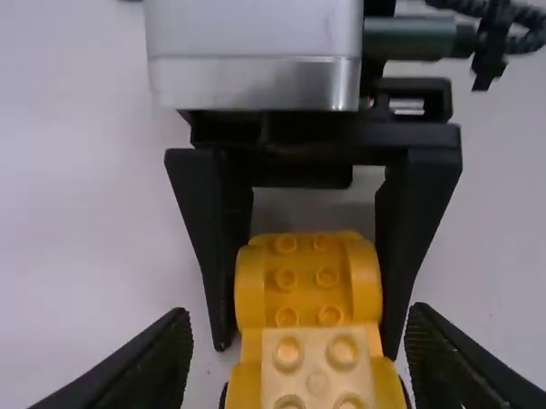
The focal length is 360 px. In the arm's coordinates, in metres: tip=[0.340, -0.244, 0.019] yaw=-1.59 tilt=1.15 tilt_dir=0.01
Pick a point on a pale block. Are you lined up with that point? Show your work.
Pale block: at (316, 378)
Spot straight below the gripper: (302, 340)
Error right in the image ~ 0.003 m
Error up in the image ~ -0.010 m
Image right, in the arm's axes = (cos(yaw), sin(yaw)) = (cos(-1.59), sin(-1.59)) = (-0.019, -1.000)
Image up, in the arm's axes = (-sin(yaw), cos(yaw)) = (1.000, -0.019)
Move = error right * image right + error up * image up = 0.003 * (-0.019, -1.000) + (-0.010) * (1.000, -0.019) = (-0.010, -0.003) m
Target = tip + move = (0.340, -0.244) + (-0.010, -0.003) = (0.330, -0.247) m
Length of the move = sqrt((-0.010)**2 + (-0.003)**2) = 0.010 m
Lined up (within 0.02 m)? 0.010 < 0.02, so yes
